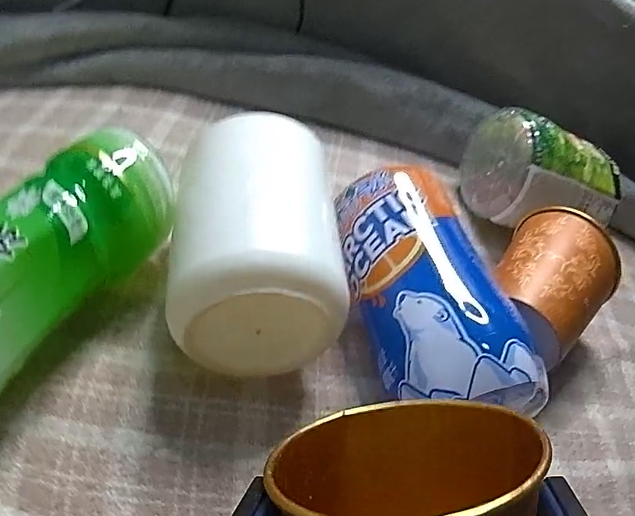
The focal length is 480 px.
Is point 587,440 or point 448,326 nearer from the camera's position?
point 448,326

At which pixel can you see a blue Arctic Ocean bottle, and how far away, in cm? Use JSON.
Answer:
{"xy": [436, 303], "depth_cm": 17.7}

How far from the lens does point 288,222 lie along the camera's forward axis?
0.570 feet

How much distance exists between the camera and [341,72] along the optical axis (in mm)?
346

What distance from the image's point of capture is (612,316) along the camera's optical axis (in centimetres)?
30.7

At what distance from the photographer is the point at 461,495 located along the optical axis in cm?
12.5

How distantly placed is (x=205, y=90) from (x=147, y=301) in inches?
7.74

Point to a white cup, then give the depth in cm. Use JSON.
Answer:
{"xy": [253, 255], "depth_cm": 16.0}

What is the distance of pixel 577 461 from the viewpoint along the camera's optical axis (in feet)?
0.67

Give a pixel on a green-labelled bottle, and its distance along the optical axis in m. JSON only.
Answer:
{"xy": [537, 166], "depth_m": 0.276}

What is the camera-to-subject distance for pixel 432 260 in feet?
0.63

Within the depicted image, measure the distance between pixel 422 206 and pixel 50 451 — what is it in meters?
0.19

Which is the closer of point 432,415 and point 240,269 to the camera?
point 432,415

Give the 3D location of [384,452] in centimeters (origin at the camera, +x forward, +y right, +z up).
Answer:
(13.2, 1.9, -5.7)

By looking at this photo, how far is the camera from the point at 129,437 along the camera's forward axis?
168 mm

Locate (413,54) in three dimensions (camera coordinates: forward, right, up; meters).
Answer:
(0.365, 0.070, 0.170)

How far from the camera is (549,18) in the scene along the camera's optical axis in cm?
32.6

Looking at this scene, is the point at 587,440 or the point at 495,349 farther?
the point at 587,440

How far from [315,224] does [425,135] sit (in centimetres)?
21.8

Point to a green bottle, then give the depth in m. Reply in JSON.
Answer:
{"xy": [37, 264], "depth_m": 0.152}

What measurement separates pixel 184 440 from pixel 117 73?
28.8 cm
